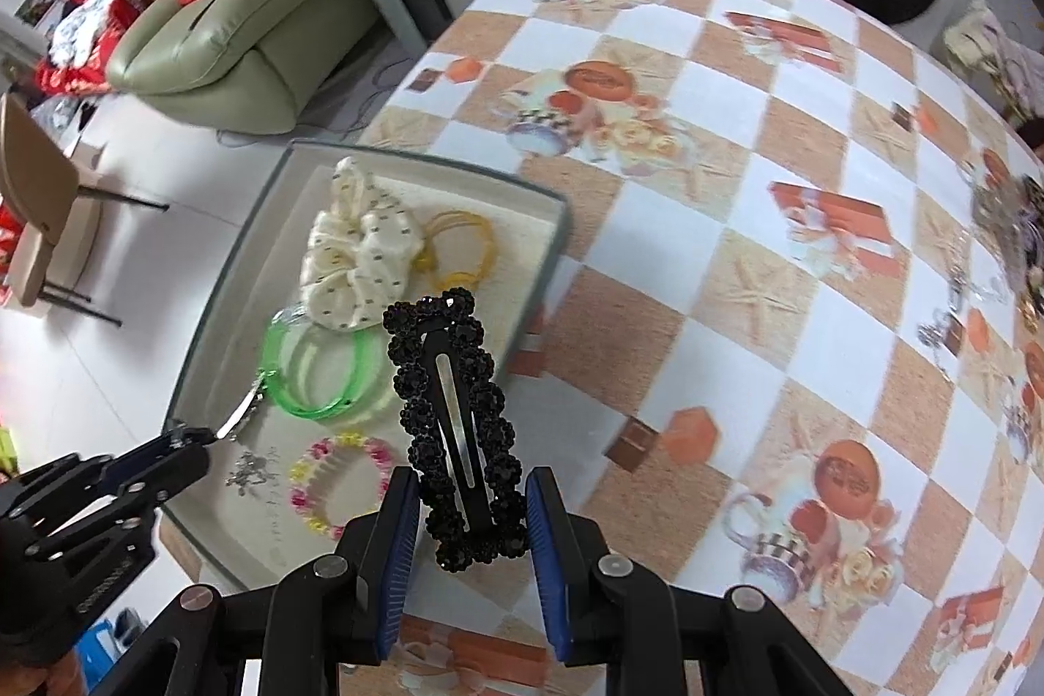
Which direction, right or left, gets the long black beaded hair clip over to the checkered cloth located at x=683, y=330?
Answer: Right
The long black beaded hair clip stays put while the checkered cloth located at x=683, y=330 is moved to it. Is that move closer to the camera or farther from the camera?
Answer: Closer
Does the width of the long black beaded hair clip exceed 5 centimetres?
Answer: No
